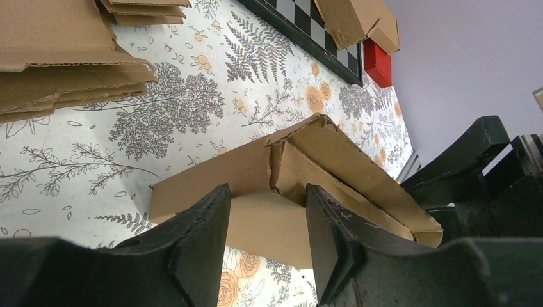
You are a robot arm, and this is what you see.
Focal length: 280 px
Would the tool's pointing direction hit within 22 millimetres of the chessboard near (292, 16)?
no
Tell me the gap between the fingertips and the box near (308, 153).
Around 31 millimetres to the box near (308, 153).
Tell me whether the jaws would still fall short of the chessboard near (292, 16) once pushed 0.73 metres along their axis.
no
